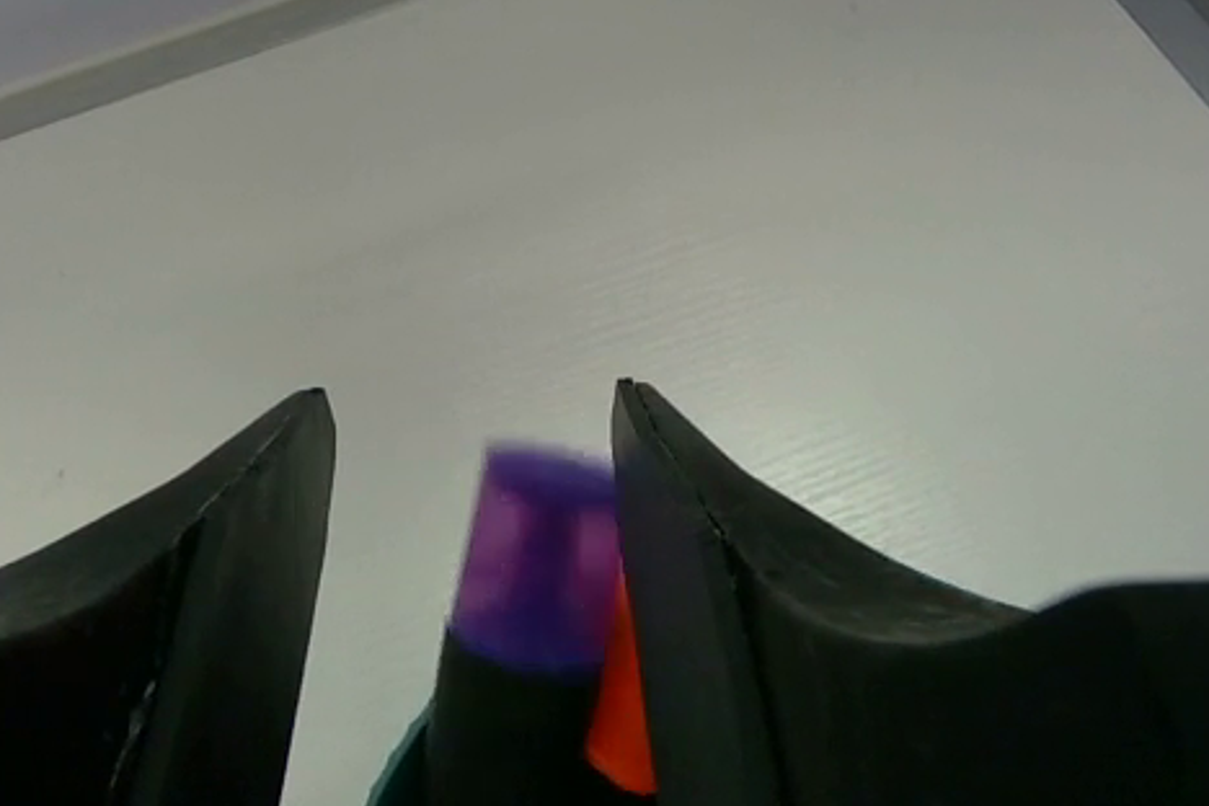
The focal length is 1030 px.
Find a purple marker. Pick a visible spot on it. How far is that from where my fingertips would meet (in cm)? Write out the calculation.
Where the fingertips would meet: at (470, 413), depth ≈ 14.9 cm
Purple marker: at (528, 634), depth ≈ 15.7 cm
Forward = object depth - fingertip depth = 15.7 - 14.9 = 0.8 cm
Right of the fingertips ≈ 0.9 cm
Down from the fingertips ≈ 3.5 cm
Straight-line distance = √(forward² + right² + down²) = √(0.8² + 0.9² + 3.5²) = 3.7 cm
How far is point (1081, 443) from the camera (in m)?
0.273
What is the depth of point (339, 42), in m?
0.389
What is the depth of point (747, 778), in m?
0.068
